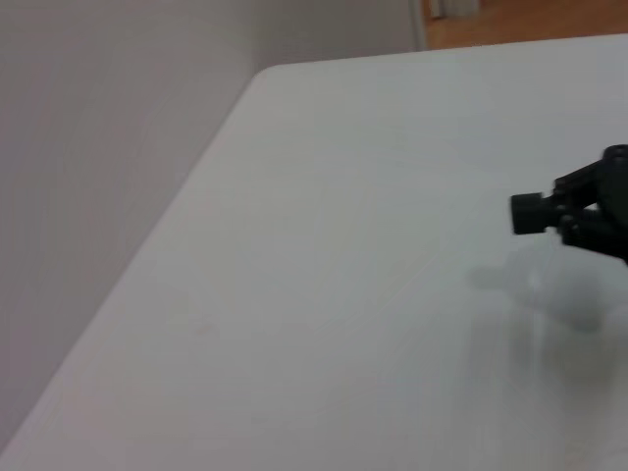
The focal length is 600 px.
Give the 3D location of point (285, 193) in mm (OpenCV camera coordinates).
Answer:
(-21, -42, 561)

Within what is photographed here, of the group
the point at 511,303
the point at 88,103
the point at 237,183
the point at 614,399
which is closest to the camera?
the point at 614,399

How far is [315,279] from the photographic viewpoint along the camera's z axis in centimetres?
47.3

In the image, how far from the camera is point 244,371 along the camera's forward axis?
42.9 cm

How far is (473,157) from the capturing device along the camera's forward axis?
52.3cm

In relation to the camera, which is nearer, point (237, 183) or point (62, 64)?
point (62, 64)

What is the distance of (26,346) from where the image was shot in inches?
17.59

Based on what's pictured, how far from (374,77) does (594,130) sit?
0.248m

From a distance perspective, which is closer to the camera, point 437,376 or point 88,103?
point 437,376

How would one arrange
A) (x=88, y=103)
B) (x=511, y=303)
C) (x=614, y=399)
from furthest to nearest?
(x=88, y=103) > (x=511, y=303) > (x=614, y=399)

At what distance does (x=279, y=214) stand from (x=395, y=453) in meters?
0.252

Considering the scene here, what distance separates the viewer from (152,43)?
569mm

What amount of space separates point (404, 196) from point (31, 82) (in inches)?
11.95

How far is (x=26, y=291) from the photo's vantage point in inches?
17.42

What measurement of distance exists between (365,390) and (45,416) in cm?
24.3

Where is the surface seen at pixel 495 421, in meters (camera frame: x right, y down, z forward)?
(0.110, 0.108, 0.353)

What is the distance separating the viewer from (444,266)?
44.5 centimetres

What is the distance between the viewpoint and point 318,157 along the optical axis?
588mm

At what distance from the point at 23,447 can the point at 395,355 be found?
27.6cm

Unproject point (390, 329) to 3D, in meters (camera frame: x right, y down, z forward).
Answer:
(0.058, 0.064, 0.420)

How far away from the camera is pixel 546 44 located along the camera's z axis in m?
0.616

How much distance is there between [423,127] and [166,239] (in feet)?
0.875

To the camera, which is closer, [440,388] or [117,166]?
[440,388]
